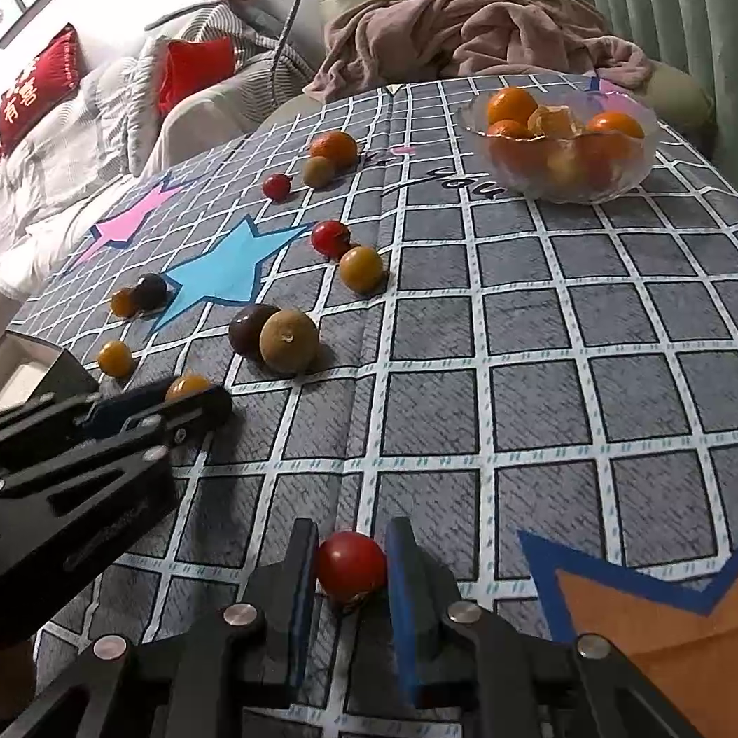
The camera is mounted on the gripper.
Reading the picture like a line of English text, which of the tan round fruit at (287,342) or the orange star at (672,630) would you reach first?

The tan round fruit

Which way would a fan aimed from the tan round fruit at (287,342) at the orange star at (672,630) push the air, right or left as seen by the camera?

Right

If the robot collected items in top-down order as shown in the photo, which of the tan round fruit at (287,342) or the small round red tomato-like fruit at (275,188) would be collected earlier?

The small round red tomato-like fruit

Under the rule 'ignore the tan round fruit at (287,342) unless it is the farther of it and the blue star at (225,276) from the lens', is the tan round fruit at (287,342) ignored?

Yes

